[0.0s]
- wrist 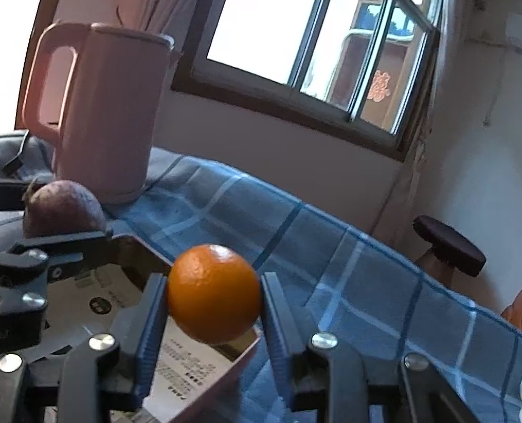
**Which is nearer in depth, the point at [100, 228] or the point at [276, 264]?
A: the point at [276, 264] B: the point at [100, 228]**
B

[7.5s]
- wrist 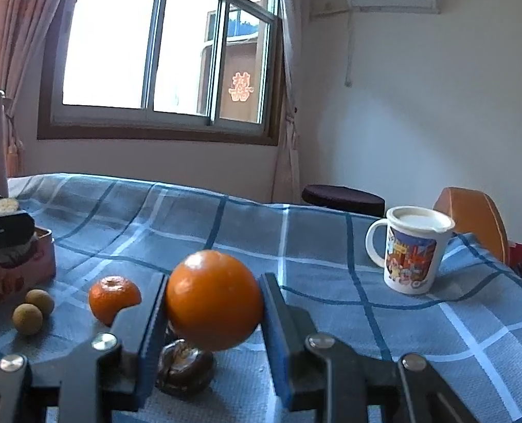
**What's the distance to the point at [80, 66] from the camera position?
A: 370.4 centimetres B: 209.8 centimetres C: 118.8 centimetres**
C

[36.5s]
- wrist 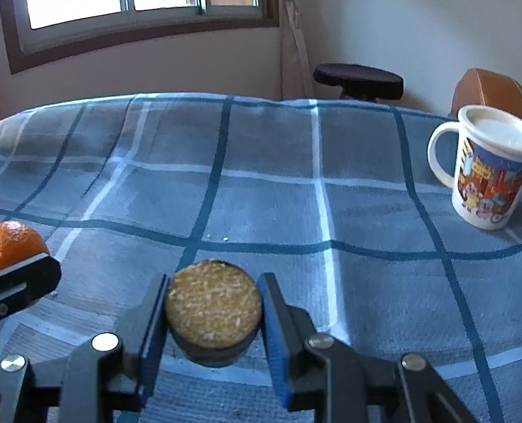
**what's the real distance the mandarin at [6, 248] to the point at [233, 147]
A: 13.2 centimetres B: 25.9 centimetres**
B

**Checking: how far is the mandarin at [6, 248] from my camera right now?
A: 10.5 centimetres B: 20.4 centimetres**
A

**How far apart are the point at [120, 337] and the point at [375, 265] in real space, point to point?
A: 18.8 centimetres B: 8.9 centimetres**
A

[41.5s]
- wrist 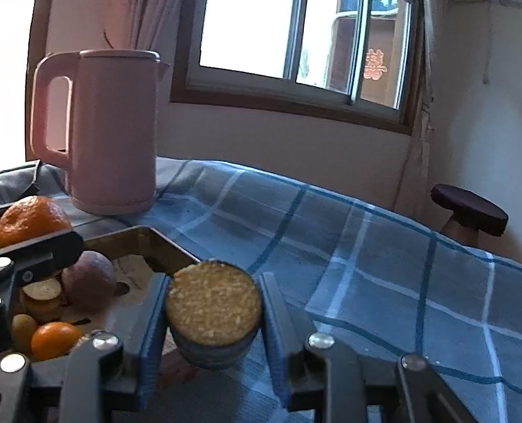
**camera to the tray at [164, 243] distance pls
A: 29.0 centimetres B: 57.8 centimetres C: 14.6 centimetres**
A

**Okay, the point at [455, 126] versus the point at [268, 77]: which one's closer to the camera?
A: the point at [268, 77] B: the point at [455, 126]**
A

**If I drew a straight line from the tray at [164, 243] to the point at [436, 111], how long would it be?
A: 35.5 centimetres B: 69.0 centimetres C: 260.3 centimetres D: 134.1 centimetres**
C

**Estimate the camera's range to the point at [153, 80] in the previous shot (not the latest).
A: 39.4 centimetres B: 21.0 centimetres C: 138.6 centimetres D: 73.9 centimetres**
C

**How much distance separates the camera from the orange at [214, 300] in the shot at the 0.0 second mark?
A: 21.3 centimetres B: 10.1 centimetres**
B

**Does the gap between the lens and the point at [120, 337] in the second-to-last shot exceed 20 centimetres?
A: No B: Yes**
A

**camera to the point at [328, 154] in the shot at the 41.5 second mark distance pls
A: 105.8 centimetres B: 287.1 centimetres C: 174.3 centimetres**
C

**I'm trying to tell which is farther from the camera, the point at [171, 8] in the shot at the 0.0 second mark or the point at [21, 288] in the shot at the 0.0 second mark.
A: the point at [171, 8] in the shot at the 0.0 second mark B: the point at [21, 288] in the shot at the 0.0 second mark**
A

